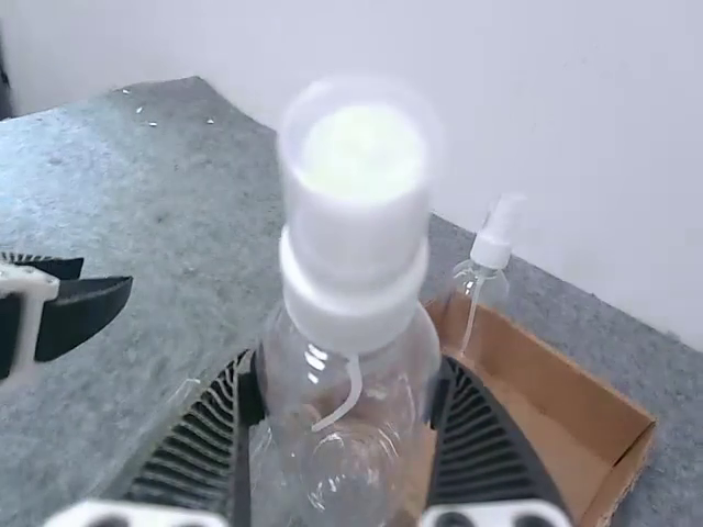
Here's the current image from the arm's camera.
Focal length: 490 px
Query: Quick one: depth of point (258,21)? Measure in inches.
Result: Approx. 23 inches
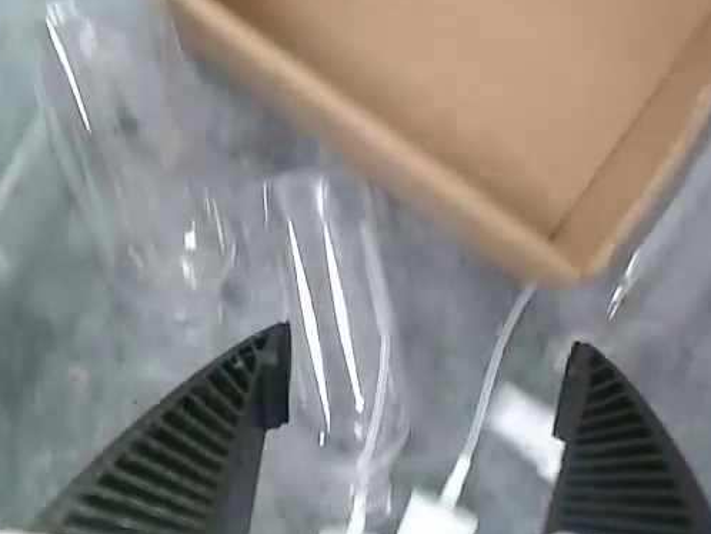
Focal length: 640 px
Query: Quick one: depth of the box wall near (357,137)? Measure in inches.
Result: Approx. 8 inches
